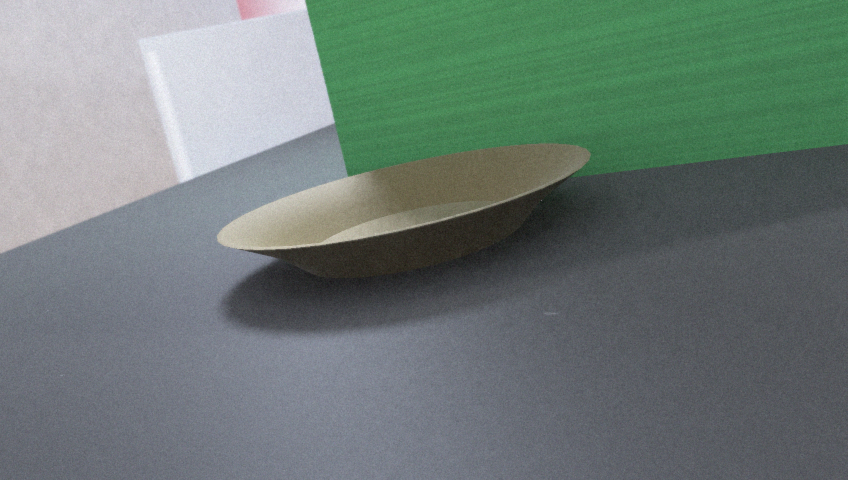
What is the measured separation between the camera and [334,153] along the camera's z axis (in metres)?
0.699

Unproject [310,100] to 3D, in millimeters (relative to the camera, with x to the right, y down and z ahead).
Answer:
(-264, -325, 1836)

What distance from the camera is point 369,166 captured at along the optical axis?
41.6 centimetres

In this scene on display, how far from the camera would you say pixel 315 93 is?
184.1cm

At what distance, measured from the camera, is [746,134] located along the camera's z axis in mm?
328

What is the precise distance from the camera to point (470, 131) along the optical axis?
0.384 meters

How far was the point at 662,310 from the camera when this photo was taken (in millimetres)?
190

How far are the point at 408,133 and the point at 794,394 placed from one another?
11.09 inches

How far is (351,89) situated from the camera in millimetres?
406

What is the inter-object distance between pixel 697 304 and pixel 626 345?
26 millimetres

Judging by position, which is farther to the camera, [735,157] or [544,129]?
[544,129]

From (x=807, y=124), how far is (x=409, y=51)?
7.12 inches

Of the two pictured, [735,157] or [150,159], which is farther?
[150,159]

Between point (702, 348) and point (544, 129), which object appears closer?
point (702, 348)

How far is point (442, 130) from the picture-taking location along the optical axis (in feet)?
1.280

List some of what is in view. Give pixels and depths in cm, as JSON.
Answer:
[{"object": "plate", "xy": [407, 207], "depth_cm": 35.7}]

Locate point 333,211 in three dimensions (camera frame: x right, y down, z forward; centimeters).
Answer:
(-4.1, -1.3, 35.5)

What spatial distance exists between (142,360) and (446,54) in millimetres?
209
